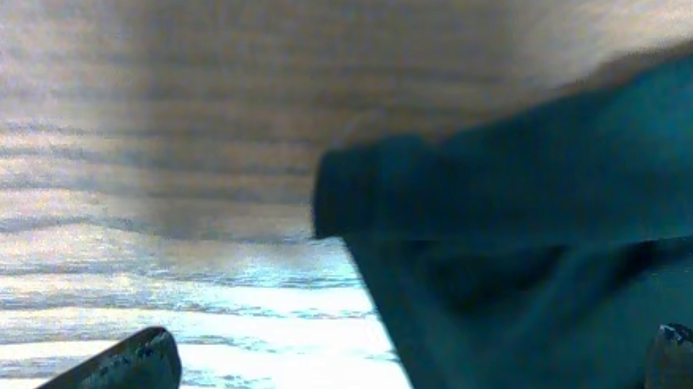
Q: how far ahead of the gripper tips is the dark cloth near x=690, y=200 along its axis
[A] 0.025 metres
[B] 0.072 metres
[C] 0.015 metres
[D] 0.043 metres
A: B
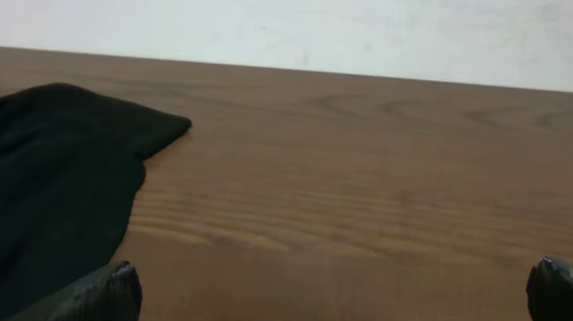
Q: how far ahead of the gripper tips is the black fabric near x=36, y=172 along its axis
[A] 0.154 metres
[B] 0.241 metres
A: B
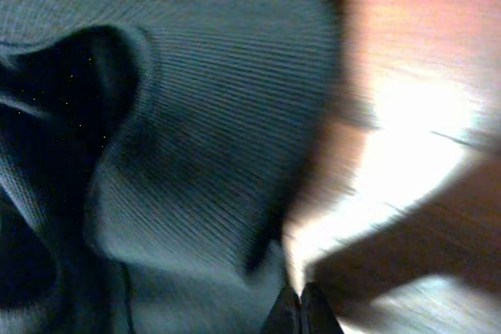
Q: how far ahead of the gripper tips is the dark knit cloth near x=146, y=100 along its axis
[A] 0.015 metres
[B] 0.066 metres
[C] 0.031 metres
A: C
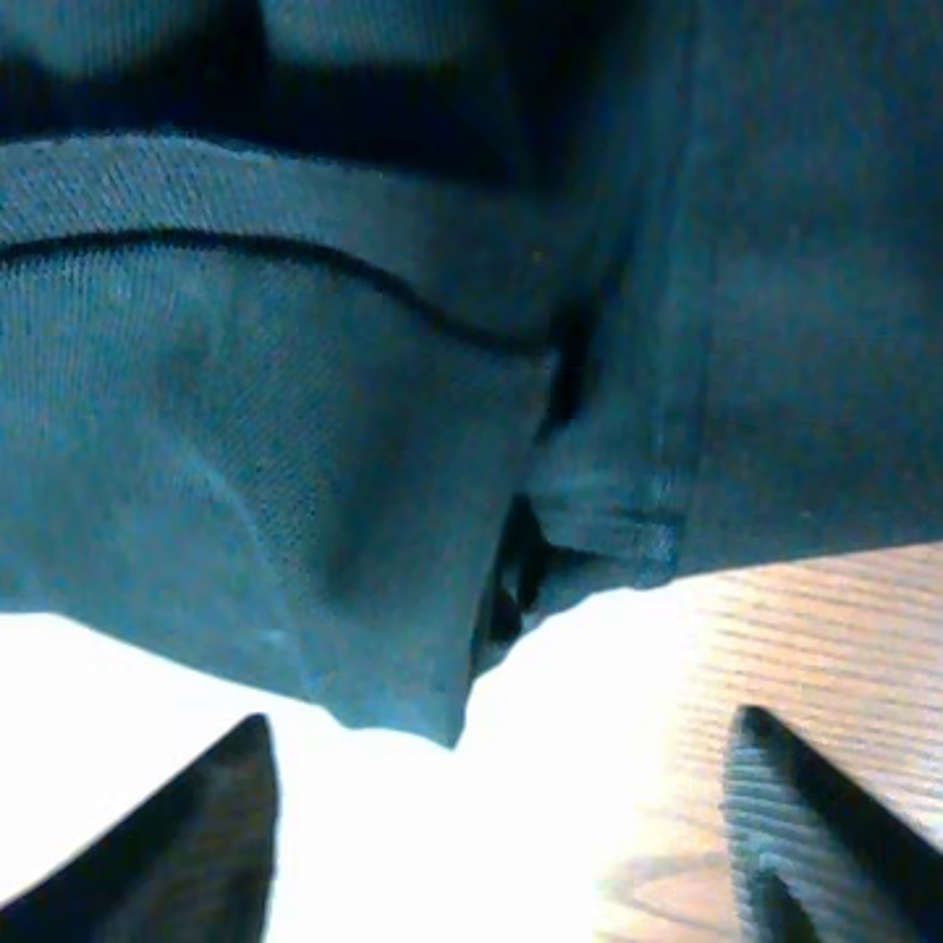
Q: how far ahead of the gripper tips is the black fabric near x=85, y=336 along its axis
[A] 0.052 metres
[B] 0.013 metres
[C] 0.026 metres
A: A
